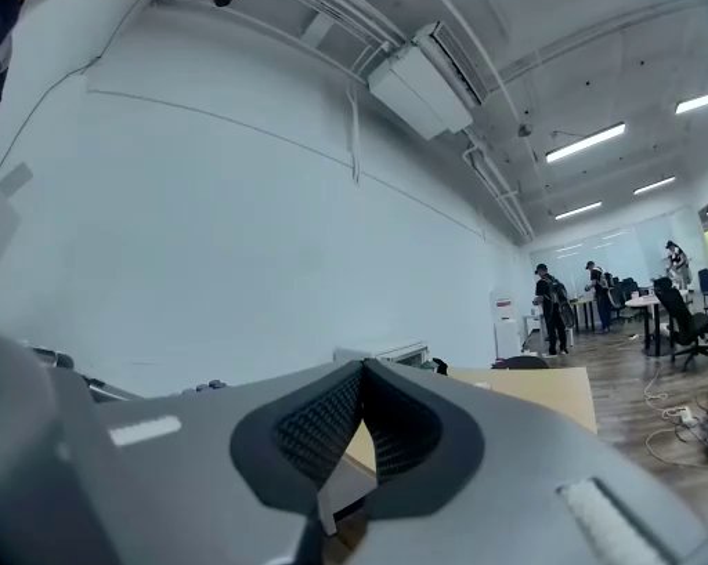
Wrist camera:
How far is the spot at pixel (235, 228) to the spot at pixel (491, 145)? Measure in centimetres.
Approx. 340.3 centimetres
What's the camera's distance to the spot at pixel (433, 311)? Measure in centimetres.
Approx. 161.0 centimetres
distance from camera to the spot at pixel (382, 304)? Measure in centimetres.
Approx. 127.4 centimetres
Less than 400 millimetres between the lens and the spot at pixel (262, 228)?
No
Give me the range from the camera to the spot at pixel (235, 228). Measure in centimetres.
Approx. 83.0 centimetres
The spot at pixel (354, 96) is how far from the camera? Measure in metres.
Approx. 1.414 metres
